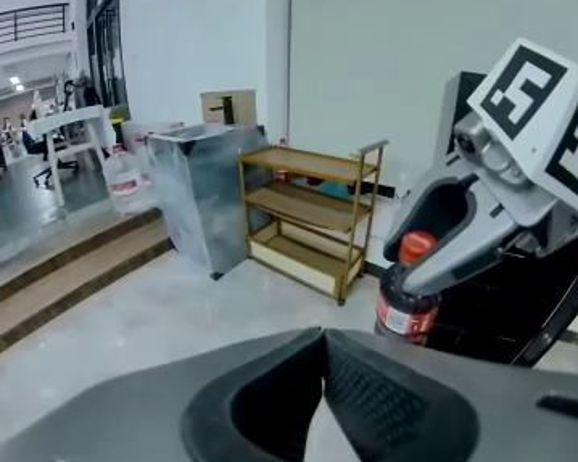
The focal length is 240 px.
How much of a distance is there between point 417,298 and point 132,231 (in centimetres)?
214.4

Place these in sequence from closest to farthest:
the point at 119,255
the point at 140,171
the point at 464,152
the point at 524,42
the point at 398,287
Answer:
1. the point at 524,42
2. the point at 464,152
3. the point at 398,287
4. the point at 119,255
5. the point at 140,171

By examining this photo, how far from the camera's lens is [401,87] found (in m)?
0.991

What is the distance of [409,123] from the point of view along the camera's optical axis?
1.051 metres

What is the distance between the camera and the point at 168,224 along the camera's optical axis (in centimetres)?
164.9

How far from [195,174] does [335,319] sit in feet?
3.250

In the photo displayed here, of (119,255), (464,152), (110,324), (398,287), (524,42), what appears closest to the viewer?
(524,42)

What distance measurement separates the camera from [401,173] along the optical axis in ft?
3.925

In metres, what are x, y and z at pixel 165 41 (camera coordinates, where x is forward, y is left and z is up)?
(1.707, 1.156, 1.643)

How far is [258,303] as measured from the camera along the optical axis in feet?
4.302

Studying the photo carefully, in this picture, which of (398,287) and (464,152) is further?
(398,287)

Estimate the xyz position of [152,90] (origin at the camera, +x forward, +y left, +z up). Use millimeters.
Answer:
(2161, 1461, 1411)

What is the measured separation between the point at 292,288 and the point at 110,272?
47.15 inches

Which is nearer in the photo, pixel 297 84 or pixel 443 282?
pixel 443 282

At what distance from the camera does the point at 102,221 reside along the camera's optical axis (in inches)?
69.09

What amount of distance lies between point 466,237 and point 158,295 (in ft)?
5.215

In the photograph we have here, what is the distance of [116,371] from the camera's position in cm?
96.4

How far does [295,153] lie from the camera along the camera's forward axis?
1.280 m

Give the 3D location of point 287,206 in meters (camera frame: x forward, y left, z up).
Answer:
(1.273, 0.010, 0.126)

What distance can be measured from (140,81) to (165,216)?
1849 mm

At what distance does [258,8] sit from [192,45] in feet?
2.449

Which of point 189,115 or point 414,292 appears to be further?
point 189,115

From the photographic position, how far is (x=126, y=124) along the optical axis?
2591 mm
